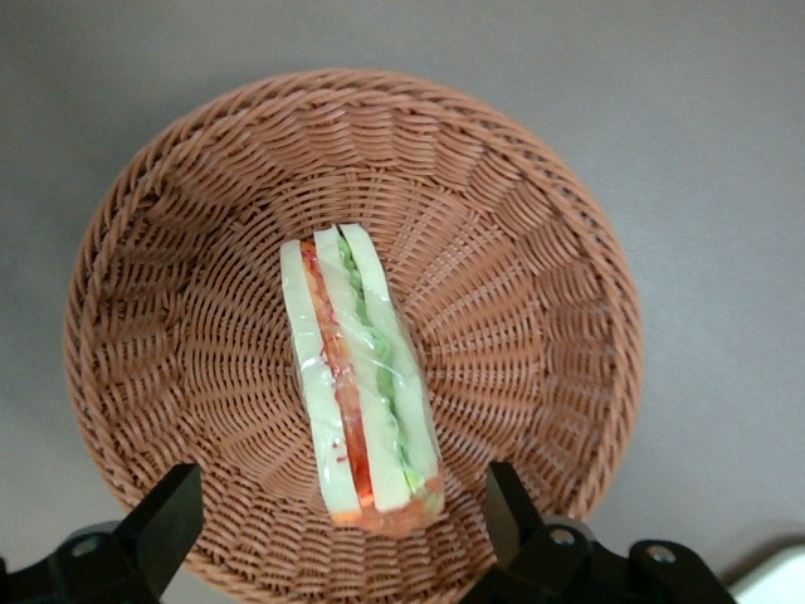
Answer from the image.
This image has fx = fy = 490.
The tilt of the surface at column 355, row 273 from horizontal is 53 degrees.
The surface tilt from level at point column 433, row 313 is 3 degrees.
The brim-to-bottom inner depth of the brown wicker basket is 0.04m.
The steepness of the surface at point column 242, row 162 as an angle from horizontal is 63 degrees.
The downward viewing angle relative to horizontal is 78 degrees.
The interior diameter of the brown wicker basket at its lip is 0.27m.
